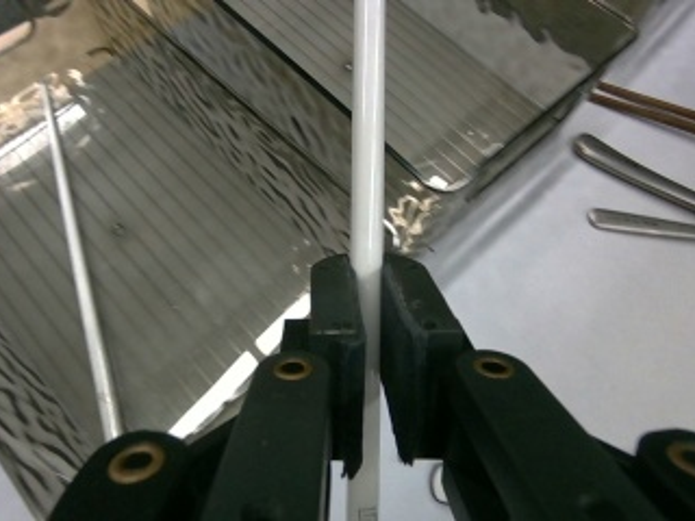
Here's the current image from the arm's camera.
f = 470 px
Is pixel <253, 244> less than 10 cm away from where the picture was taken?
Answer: no
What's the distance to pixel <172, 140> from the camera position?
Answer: 28.4 cm
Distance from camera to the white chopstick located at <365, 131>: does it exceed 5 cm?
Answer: yes
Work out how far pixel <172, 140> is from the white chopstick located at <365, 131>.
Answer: 23.5 cm
